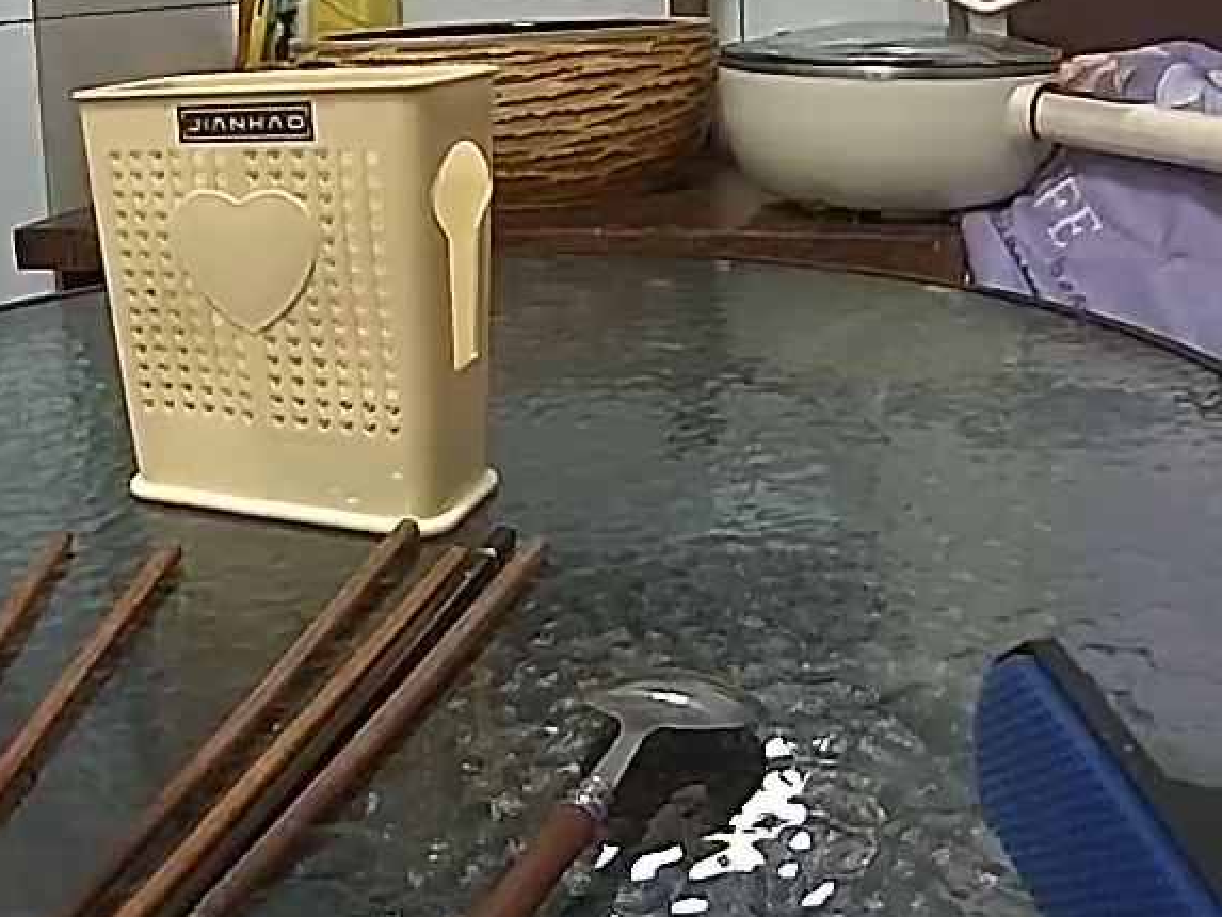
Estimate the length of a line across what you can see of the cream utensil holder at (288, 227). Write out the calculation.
Physical size ≈ 16.1 cm
Edge pixels: (284, 69), (284, 517)
Size in the image = 517 - 69 = 448 px
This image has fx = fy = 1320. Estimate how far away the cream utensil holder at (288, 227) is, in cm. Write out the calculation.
Depth = focal length × physical size / size in the image = 1320 × 16.1 / 448 = 47.4 cm
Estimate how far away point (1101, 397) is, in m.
0.54
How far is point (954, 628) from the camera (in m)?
0.36
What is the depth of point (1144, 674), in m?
0.32
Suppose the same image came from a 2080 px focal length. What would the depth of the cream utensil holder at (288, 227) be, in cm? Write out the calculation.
Depth = focal length × physical size / size in the image = 2080 × 16.1 / 448 = 74.8 cm
